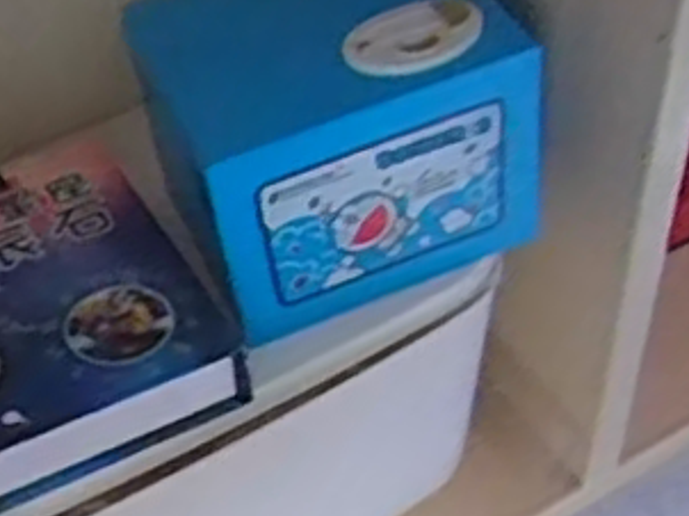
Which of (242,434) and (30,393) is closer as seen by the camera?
(30,393)

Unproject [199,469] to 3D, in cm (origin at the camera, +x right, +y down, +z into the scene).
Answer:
(-5.3, 7.7, 46.8)

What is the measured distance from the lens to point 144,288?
0.453 meters

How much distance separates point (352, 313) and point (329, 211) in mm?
49

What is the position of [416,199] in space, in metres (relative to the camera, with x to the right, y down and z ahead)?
(0.025, -0.020, 0.459)

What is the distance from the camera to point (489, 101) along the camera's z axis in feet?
1.445

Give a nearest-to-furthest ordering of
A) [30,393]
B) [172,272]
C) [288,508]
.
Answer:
[30,393] → [172,272] → [288,508]

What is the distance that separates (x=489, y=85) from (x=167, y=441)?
164 millimetres

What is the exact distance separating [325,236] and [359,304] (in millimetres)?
37

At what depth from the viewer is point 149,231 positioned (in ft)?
1.566

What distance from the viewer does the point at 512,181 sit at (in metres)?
0.475

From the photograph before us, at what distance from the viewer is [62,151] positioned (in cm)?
51.7

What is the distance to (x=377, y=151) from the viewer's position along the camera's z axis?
17.08 inches

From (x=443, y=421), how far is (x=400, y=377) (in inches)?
2.30

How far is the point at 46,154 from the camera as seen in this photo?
51.5cm

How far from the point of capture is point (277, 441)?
48.1 cm

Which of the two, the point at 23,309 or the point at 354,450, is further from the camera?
the point at 354,450

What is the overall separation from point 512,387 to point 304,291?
20.6cm

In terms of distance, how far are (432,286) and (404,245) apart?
0.025m

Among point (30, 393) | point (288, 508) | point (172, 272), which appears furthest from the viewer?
point (288, 508)

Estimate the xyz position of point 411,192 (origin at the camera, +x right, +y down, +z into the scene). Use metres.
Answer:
(0.023, -0.023, 0.456)

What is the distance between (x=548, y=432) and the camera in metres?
0.633
